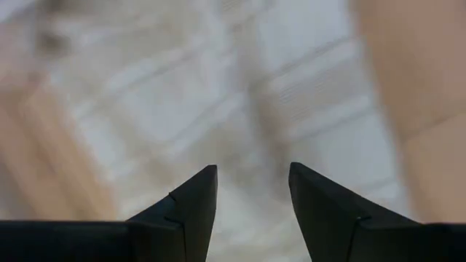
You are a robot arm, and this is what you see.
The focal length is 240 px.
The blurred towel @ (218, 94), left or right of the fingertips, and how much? left 2.2 cm
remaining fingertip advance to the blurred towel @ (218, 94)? ~6.0 cm
